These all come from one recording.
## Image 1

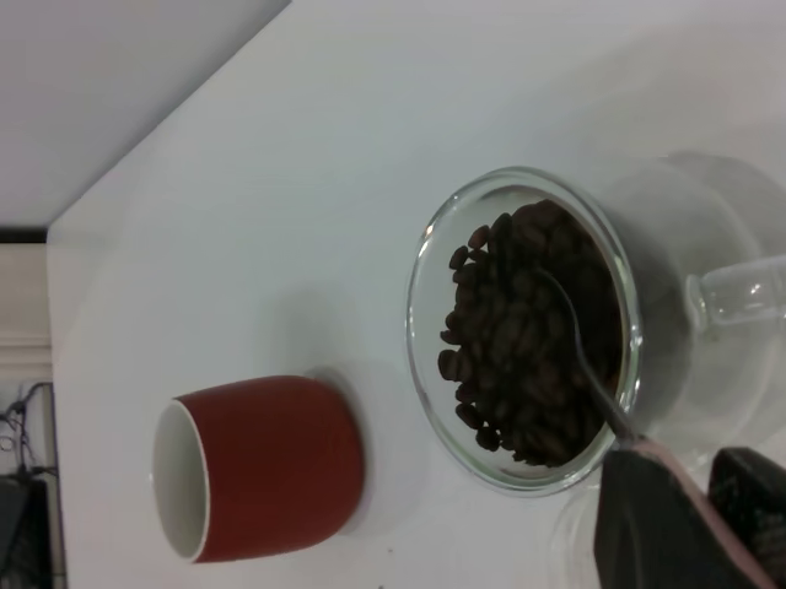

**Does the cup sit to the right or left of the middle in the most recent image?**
Left

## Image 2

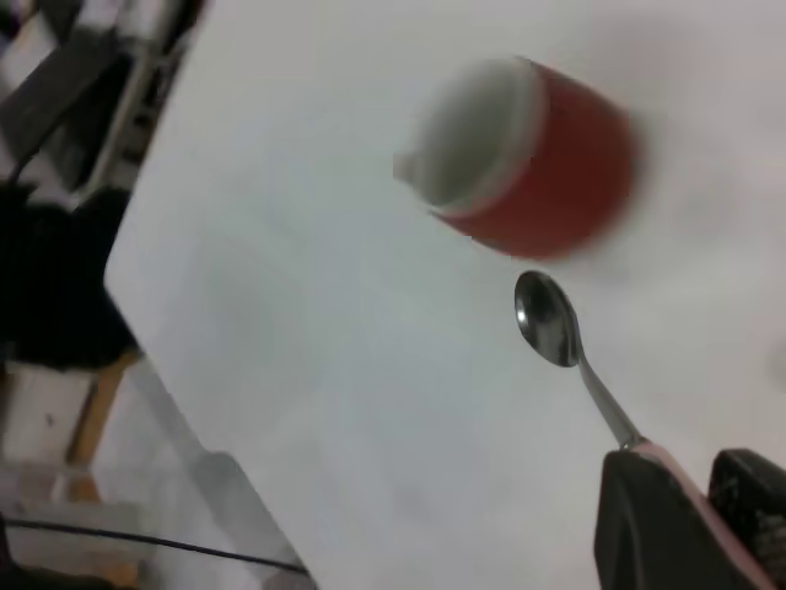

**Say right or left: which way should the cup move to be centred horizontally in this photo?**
Left

